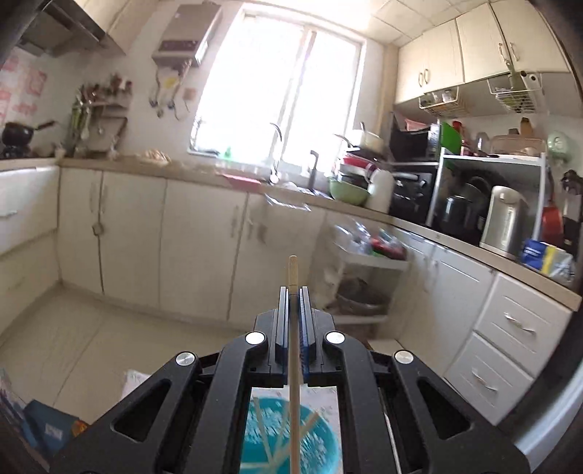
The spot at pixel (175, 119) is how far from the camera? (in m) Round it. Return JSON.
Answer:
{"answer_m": 1.2}
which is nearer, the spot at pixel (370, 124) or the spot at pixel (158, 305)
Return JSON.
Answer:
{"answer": "spot at pixel (158, 305)"}
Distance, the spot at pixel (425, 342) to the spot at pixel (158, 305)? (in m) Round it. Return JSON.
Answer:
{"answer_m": 1.3}
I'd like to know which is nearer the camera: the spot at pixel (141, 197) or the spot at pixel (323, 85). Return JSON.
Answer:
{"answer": "spot at pixel (141, 197)"}
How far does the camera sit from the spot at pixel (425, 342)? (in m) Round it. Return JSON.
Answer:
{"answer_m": 0.7}
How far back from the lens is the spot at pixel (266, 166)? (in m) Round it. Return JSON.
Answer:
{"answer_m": 1.5}
